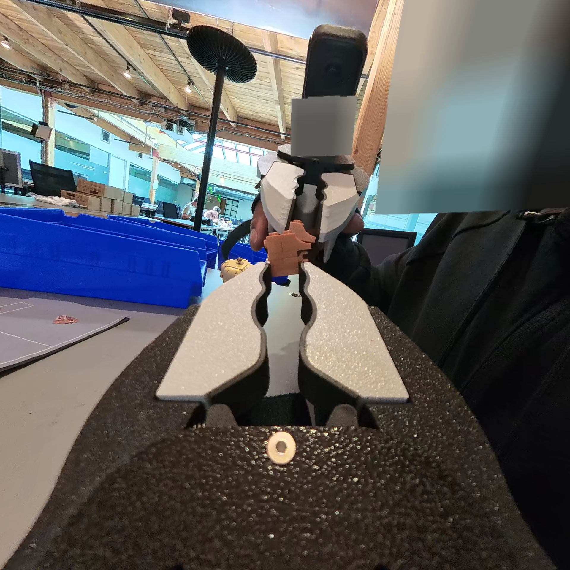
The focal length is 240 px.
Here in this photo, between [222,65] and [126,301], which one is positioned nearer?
[126,301]

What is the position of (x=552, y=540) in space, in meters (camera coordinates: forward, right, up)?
(0.124, 0.139, -0.133)

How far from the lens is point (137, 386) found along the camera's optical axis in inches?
2.54

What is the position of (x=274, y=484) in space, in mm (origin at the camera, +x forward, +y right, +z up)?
(44, -2, -37)

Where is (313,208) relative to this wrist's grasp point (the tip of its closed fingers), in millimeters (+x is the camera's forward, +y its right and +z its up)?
(80, 27, 60)

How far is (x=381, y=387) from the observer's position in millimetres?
65

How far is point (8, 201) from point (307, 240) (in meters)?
2.45

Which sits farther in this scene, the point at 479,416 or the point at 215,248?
the point at 215,248

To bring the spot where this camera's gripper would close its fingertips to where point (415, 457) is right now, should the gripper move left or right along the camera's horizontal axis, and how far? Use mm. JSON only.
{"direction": "right", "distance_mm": 27}

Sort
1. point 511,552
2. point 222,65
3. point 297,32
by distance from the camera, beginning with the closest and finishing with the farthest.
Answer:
1. point 511,552
2. point 222,65
3. point 297,32

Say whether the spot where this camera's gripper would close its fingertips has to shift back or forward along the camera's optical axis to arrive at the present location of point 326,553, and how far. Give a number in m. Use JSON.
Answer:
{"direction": "back", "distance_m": 0.106}

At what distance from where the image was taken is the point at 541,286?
182 millimetres

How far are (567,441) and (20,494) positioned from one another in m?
0.29

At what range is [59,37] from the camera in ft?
12.60

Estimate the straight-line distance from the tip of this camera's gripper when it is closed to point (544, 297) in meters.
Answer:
0.20

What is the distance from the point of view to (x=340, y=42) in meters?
0.17

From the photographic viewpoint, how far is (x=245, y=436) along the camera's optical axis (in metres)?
0.05

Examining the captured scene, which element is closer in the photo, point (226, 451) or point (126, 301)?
point (226, 451)

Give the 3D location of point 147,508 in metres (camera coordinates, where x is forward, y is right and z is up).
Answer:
(0.041, -0.024, -0.039)

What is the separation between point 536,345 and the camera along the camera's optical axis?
0.545ft

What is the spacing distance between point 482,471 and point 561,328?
0.18 m

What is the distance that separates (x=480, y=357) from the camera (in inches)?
7.91

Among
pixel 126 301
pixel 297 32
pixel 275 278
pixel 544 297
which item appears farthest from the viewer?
pixel 297 32

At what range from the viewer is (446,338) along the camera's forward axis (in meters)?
0.24

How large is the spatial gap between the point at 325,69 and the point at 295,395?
28.9 centimetres

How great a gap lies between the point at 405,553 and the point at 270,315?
0.43m

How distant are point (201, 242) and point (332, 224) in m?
0.49
